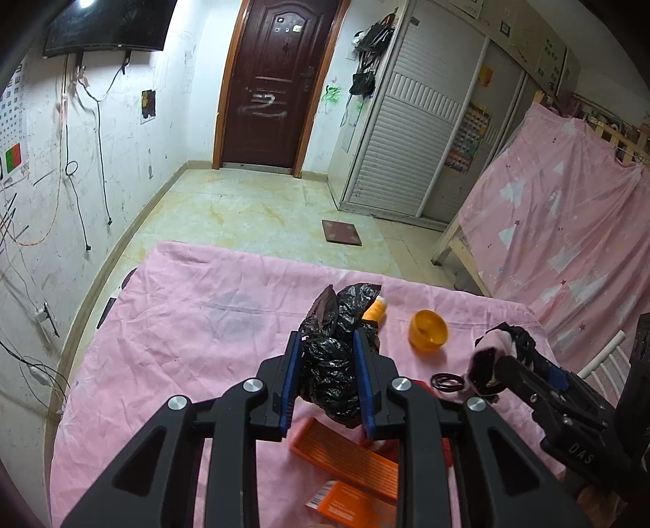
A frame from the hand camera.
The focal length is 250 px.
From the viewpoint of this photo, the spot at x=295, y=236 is 1.6 meters away.
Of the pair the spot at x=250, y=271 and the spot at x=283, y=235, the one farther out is the spot at x=283, y=235.
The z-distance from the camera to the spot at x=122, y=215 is 1.1 meters.
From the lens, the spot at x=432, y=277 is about 1.7 meters away.
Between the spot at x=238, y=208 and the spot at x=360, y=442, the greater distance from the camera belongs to the spot at x=238, y=208.
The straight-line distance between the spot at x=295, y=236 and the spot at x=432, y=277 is 1.0 meters.
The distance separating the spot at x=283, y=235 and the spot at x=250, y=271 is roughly 1.4 meters.
